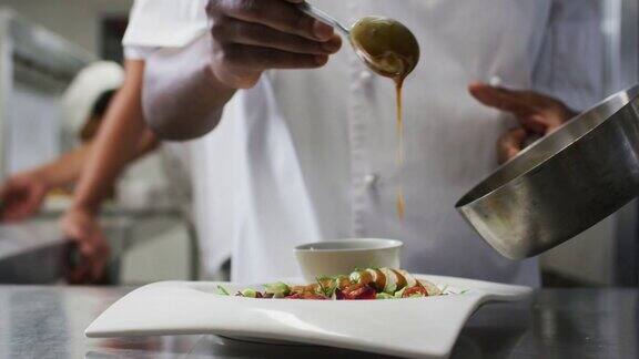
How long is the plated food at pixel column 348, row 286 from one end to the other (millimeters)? about 199 mm
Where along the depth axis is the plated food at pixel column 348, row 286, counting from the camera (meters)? about 1.022 m
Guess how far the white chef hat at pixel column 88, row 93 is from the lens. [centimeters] about 275.4 cm
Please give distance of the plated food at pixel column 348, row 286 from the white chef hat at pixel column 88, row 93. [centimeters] about 185.0 cm
